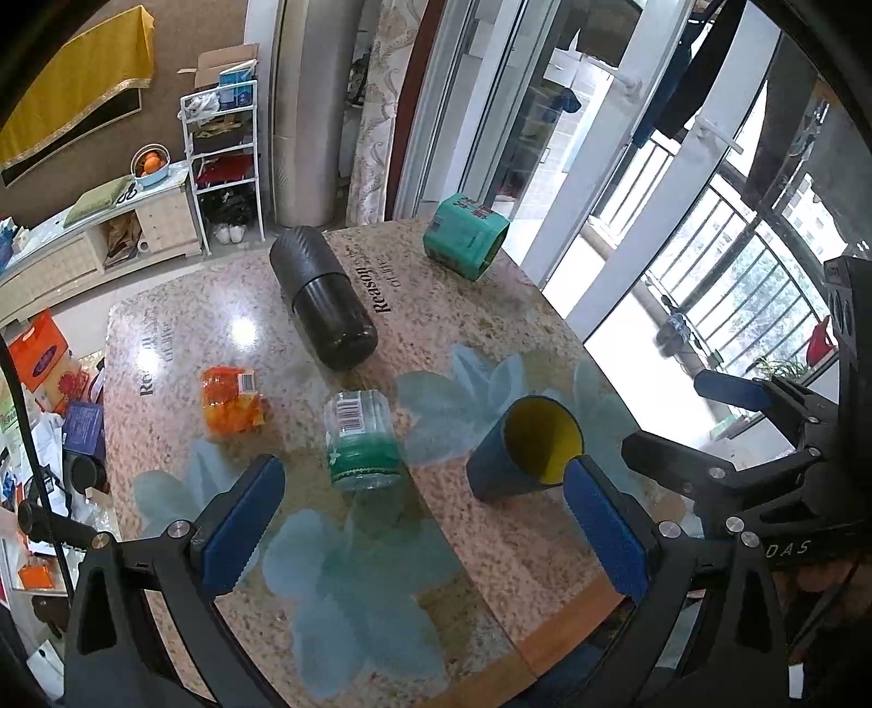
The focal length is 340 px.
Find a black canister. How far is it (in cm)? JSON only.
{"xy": [334, 318], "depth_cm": 32.2}
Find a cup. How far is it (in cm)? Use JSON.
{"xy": [525, 453], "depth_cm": 29.9}
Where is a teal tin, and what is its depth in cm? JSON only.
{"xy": [464, 235], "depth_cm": 42.5}
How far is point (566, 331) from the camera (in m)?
0.485
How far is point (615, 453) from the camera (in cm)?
38.3
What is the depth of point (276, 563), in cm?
24.0
